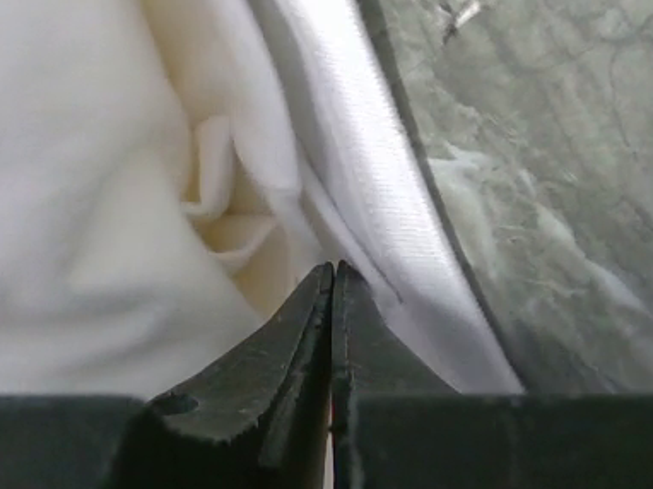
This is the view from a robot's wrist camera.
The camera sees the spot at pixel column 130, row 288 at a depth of 0.122 m.
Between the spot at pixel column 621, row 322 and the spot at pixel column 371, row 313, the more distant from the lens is the spot at pixel column 371, row 313.
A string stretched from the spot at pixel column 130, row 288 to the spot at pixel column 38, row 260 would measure 0.016 m.
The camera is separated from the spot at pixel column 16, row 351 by 0.116 m.
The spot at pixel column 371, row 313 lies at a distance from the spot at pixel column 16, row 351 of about 0.060 m.
